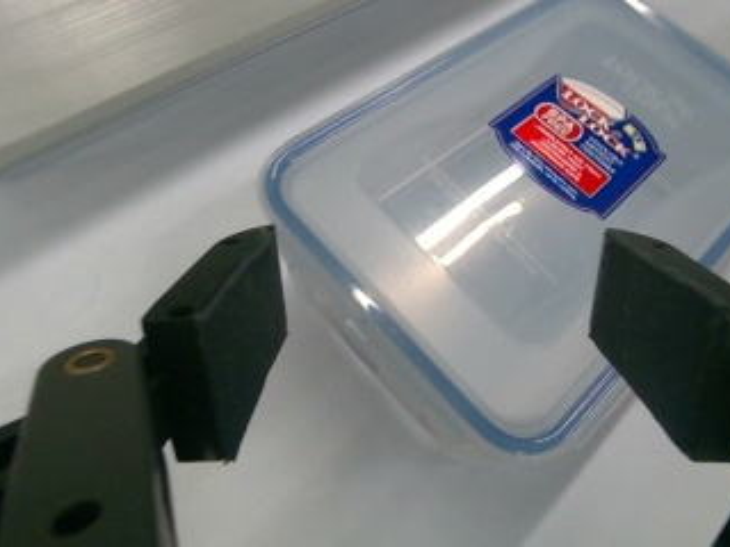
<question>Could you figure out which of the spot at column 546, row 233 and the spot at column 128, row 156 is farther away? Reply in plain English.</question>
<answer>Looks like the spot at column 128, row 156.</answer>
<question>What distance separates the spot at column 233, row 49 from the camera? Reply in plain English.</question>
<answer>262 millimetres or so.</answer>
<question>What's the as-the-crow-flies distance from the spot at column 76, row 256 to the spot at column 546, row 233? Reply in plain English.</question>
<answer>It's about 187 millimetres.</answer>
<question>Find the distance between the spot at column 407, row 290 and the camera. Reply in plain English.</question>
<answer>That's 142 millimetres.</answer>
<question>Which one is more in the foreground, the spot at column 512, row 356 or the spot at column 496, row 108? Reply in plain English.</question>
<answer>The spot at column 512, row 356 is closer.</answer>
